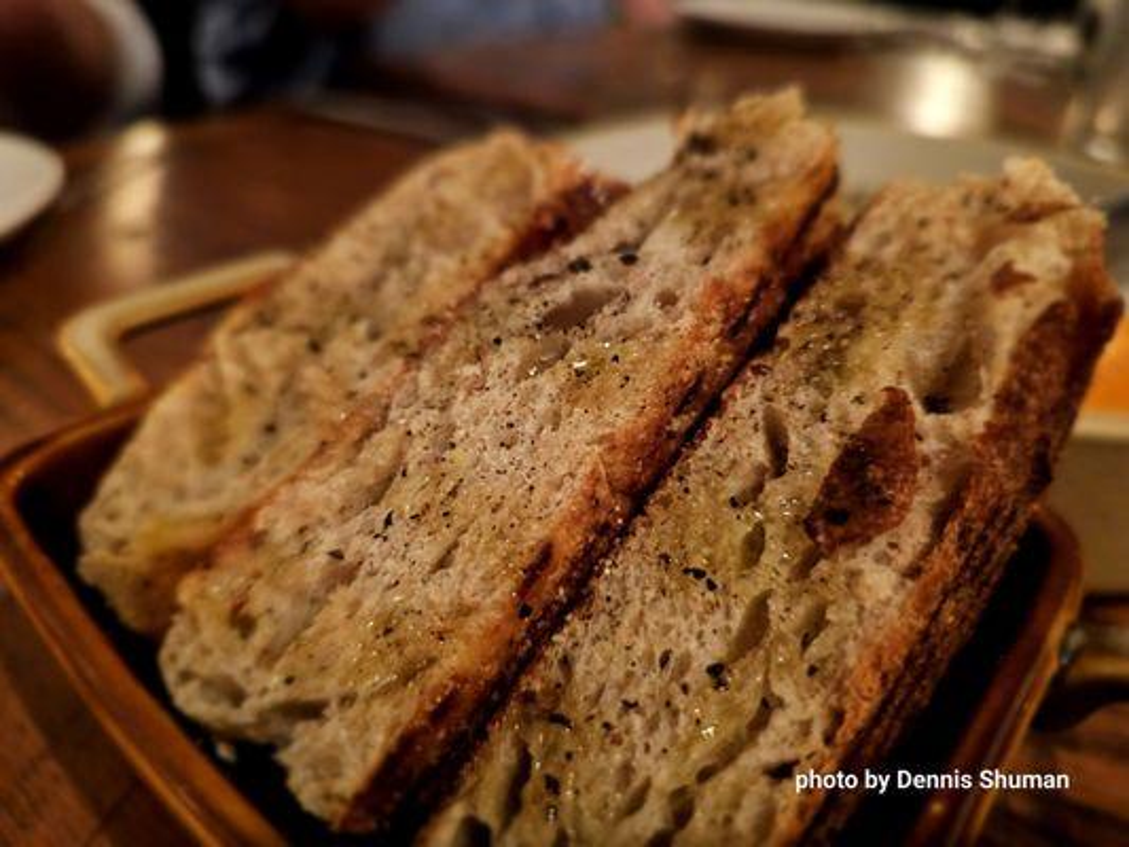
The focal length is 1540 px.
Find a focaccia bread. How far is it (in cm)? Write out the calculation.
Pixel: (492, 475)
Opposite edges: (257, 735), (810, 125)
Size in the image = √((810 - 257)² + (735 - 125)²) = 823 px
True size ≈ 11.5 cm
Depth = focal length · true size / size in the image = 1540 · 11.5 / 823 = 21.5 cm
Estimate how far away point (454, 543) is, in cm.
20.9
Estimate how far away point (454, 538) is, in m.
0.209
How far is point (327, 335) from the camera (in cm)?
26.3
